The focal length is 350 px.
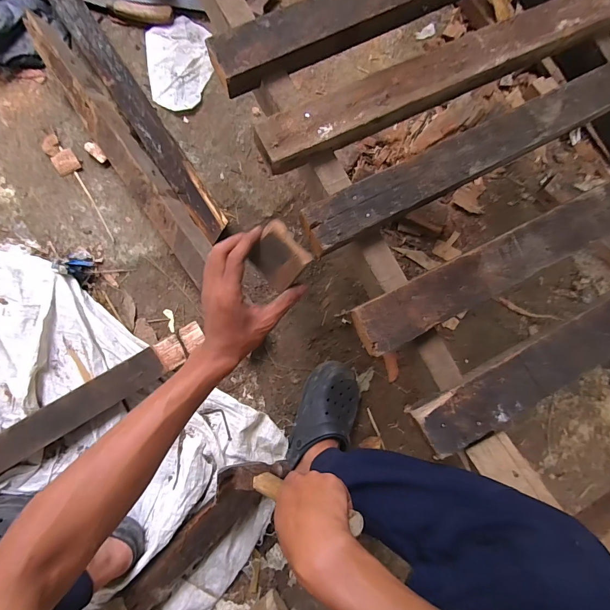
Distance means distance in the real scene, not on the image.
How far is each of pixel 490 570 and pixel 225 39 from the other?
0.648 m

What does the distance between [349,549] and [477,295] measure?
326 mm

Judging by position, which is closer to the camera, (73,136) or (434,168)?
(434,168)

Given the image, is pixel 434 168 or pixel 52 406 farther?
pixel 52 406

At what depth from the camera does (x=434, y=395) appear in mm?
440

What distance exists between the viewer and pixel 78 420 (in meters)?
0.606

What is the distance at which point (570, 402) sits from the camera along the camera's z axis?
77.8 cm

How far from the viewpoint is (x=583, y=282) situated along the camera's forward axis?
2.738ft

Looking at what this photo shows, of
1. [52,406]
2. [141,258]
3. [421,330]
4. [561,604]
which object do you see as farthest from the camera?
[141,258]

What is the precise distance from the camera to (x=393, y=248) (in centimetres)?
81.0

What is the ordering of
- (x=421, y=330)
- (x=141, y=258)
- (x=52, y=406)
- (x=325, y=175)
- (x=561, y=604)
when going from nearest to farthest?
(x=561, y=604) < (x=421, y=330) < (x=325, y=175) < (x=52, y=406) < (x=141, y=258)

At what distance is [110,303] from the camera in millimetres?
692

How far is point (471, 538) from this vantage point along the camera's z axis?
30.5 centimetres

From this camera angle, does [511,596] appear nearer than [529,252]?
Yes

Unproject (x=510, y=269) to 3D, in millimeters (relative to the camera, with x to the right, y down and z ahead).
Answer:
(263, -43, 452)

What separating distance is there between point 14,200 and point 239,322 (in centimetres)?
65.1

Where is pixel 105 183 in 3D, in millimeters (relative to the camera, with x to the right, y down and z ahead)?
(-412, -246, 734)

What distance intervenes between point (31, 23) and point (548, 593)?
1.133 meters

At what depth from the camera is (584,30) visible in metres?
0.536

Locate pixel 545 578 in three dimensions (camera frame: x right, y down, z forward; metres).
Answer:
(0.186, 0.213, 0.256)

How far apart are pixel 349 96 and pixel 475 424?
0.444m

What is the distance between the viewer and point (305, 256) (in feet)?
1.209

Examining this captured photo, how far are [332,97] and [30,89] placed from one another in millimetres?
693
